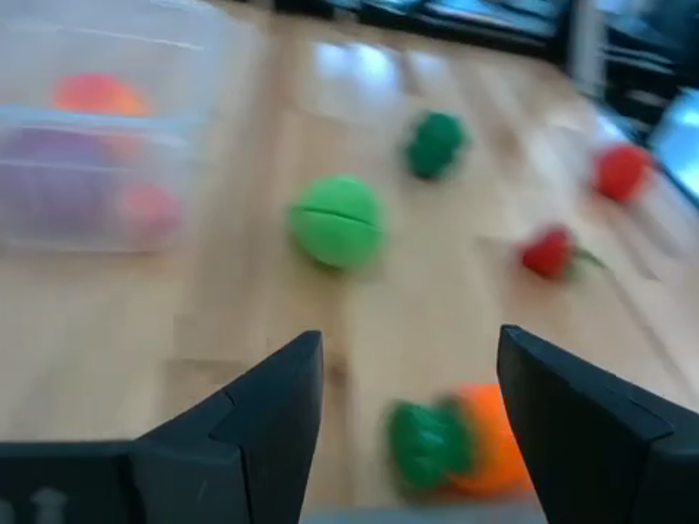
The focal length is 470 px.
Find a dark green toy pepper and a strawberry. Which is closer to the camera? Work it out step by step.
Dark green toy pepper: at (439, 137), depth ≈ 34.3 cm
Strawberry: at (552, 252), depth ≈ 29.3 cm
Depths: 29.3 < 34.3
Answer: strawberry
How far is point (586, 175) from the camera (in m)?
0.432
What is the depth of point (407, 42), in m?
0.620
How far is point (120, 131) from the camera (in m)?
0.186
